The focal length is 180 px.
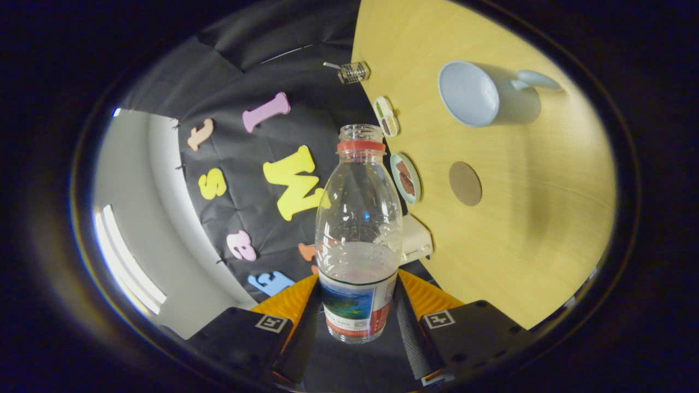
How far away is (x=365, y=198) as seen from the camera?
0.326 ft

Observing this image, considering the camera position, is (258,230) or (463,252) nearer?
(463,252)

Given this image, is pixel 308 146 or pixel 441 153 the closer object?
pixel 441 153

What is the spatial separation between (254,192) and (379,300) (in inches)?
36.04

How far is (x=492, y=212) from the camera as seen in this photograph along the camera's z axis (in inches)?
9.57

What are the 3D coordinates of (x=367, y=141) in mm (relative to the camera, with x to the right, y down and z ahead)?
(8, -41, 104)

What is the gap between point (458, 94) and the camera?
11.8 cm

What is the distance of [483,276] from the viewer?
292 millimetres

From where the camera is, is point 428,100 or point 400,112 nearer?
point 428,100

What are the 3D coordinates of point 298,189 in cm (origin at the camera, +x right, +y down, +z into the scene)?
(-27.2, -5.4, 83.1)

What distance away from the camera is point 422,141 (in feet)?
1.31

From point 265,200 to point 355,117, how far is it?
0.67 meters

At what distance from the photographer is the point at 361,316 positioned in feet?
0.33

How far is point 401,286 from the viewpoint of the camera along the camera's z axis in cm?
10.7

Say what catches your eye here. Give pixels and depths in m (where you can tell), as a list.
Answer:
- small clear container (354, 71)
- small oval dish (386, 115): 0.508 m
- wooden table (535, 240)
- pale blue cup (480, 93): 0.097 m
- round brown coaster (465, 183): 0.303 m
- clear plastic bottle (357, 240)

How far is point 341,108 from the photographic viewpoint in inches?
30.07

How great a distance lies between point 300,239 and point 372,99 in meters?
0.83

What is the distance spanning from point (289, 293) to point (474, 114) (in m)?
0.23
